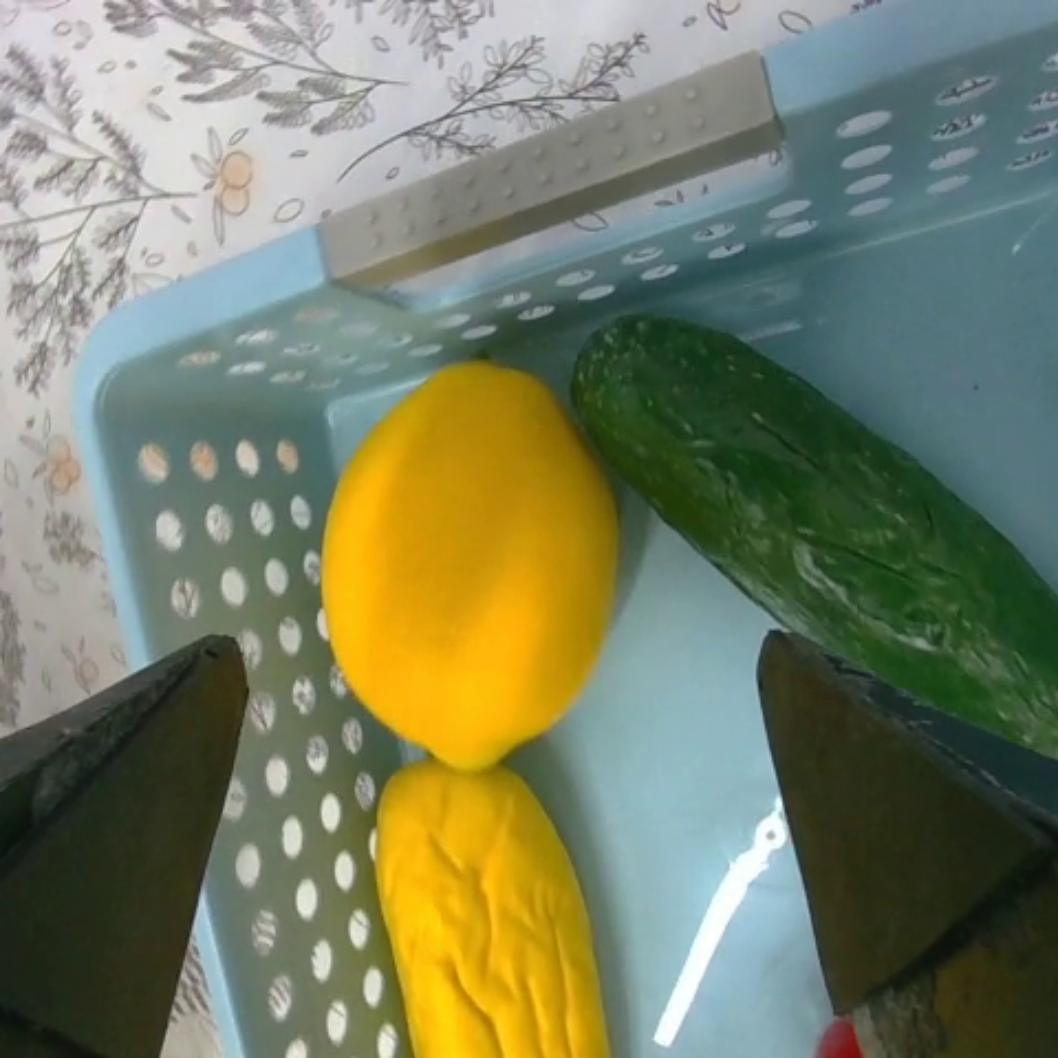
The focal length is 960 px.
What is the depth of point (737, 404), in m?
0.185
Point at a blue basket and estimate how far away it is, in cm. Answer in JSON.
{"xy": [1050, 252], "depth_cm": 20.0}
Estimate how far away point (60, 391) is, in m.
0.302
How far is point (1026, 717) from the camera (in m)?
0.175
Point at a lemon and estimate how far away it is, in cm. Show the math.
Pixel: (472, 519)
Opposite edges: (353, 686), (588, 450)
Size in pixels = sqrt((588 - 353)^2 + (686 - 450)^2) = 333 px
True size ≈ 7.2 cm
Depth = focal length * true size / size in pixels = 960 * 7.2 / 333 = 20.8 cm
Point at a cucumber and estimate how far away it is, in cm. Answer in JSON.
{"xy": [843, 538], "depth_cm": 18.0}
